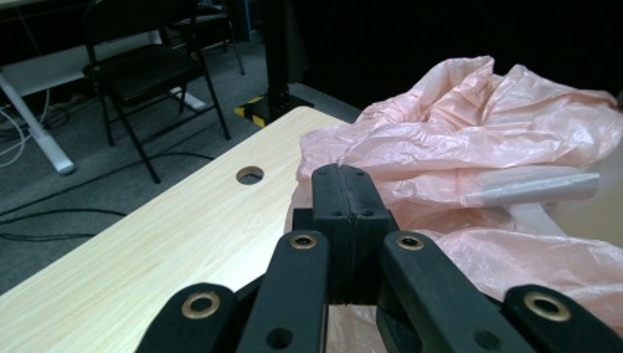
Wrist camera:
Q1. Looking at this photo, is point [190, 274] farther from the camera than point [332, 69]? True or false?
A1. False

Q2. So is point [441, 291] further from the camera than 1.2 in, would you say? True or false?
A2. True

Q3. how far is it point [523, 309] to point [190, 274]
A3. ~17.4 in

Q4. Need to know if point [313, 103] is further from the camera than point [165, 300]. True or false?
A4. True

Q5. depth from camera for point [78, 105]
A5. ~77.0 in

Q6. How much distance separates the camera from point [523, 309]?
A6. ~2.2 in

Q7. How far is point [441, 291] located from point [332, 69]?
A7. ~65.4 in

